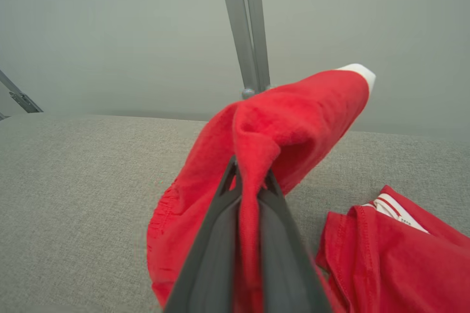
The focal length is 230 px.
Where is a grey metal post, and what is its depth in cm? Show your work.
Location: (246, 32)
Opposite edges: (232, 34), (264, 28)
Apparent size = √((264 - 232)² + (34 - 28)²) = 33 px
Physical size ≈ 6.8 cm
Distance = focal length × physical size / apparent size = 230 × 6.8 / 33 = 47.4 cm
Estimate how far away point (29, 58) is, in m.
0.689
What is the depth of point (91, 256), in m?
0.246
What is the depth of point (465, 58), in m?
0.419
